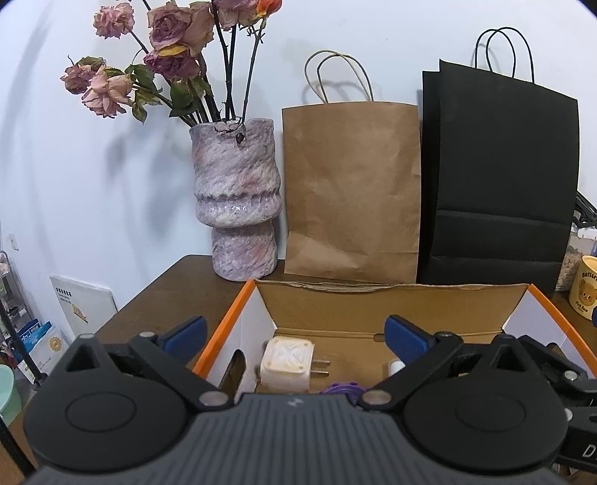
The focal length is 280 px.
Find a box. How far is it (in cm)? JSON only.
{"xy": [343, 319], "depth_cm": 29.2}
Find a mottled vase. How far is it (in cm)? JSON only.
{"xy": [237, 177], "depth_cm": 35.1}
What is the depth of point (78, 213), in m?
0.61
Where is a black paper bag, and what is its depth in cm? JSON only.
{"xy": [500, 143], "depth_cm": 27.1}
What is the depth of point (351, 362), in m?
0.26
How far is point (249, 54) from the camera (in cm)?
38.7
